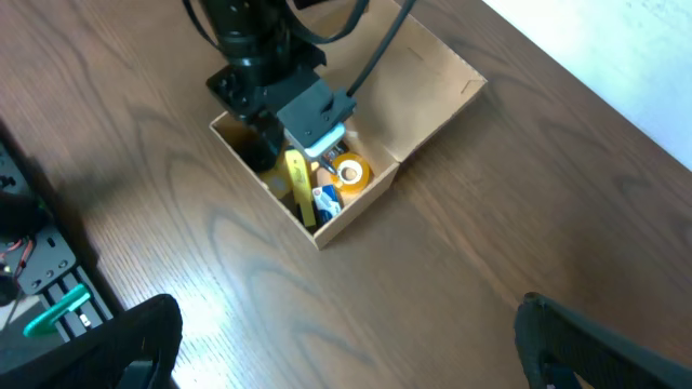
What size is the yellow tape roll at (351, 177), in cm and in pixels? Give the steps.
Physical size: about 5.6 cm
Opposite edges: (348, 192), (353, 153)
Size in pixels = sqrt((353 - 348)^2 + (192 - 153)^2) = 39 px
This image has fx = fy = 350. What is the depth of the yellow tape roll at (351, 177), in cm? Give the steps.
Distance = focal length * physical size / size in pixels = 350 * 5.6 / 39 = 50.3 cm
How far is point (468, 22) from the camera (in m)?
0.590
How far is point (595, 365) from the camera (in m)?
0.063
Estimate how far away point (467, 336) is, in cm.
44.9
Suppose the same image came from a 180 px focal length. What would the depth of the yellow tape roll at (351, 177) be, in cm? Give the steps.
Distance = focal length * physical size / size in pixels = 180 * 5.6 / 39 = 25.8 cm
